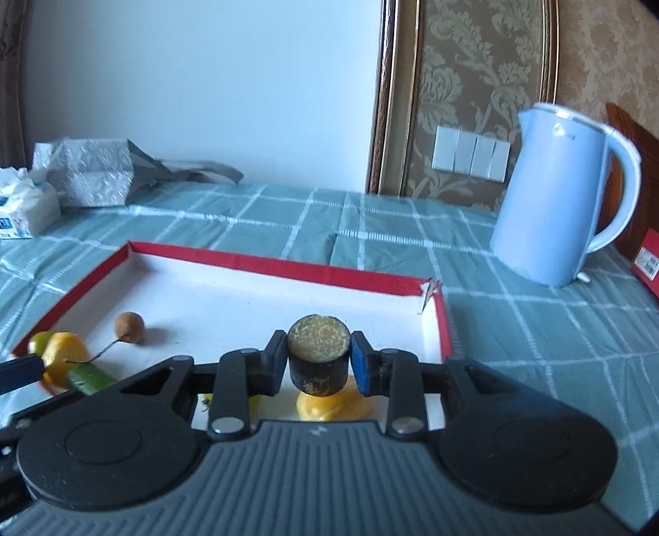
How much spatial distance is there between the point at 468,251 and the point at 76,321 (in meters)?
0.471

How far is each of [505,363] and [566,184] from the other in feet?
0.799

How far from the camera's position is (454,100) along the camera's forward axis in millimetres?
507

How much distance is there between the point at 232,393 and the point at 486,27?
712 mm

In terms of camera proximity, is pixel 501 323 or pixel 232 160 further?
pixel 232 160

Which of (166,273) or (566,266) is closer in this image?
(166,273)

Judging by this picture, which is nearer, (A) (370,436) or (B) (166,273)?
(A) (370,436)

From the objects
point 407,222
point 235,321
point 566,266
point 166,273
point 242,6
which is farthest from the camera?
point 242,6

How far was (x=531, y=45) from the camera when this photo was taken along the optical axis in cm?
40.9

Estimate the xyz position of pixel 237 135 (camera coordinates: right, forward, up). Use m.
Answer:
(-0.182, 0.636, 0.283)

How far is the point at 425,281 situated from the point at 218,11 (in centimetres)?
71.1

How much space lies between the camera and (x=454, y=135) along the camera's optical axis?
1.763 feet

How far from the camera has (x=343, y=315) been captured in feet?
0.842

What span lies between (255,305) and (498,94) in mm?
614

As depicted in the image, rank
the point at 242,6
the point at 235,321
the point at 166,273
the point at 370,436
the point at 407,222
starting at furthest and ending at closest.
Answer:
1. the point at 242,6
2. the point at 407,222
3. the point at 166,273
4. the point at 235,321
5. the point at 370,436

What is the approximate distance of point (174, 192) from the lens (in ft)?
1.681

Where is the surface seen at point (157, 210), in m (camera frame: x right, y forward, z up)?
(-0.256, 0.439, 0.081)

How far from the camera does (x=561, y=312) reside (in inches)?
10.92

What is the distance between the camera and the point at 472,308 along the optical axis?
0.284m

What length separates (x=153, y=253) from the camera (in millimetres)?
290

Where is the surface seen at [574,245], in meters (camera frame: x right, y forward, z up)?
(0.339, 0.300, 0.022)

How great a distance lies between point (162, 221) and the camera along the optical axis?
412mm

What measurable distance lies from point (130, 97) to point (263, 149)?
0.423m
